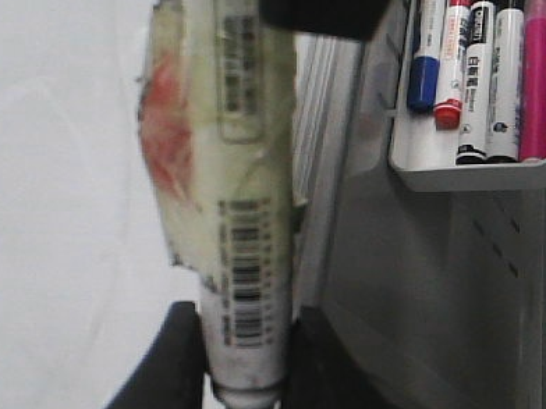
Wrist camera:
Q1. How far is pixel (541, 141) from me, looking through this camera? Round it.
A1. 35 cm

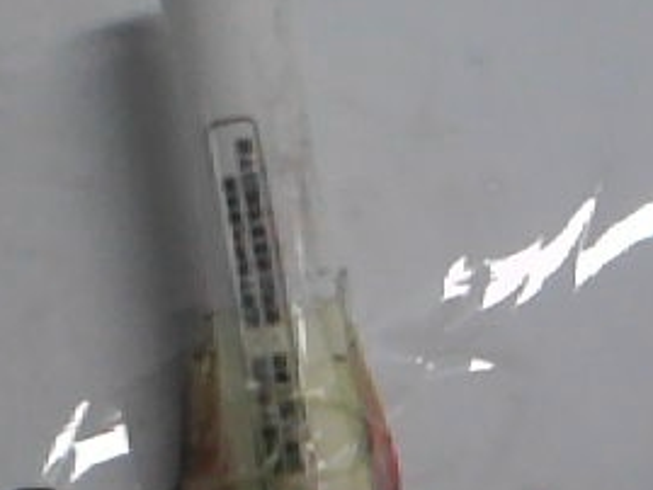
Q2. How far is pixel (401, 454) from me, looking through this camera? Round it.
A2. 17 cm

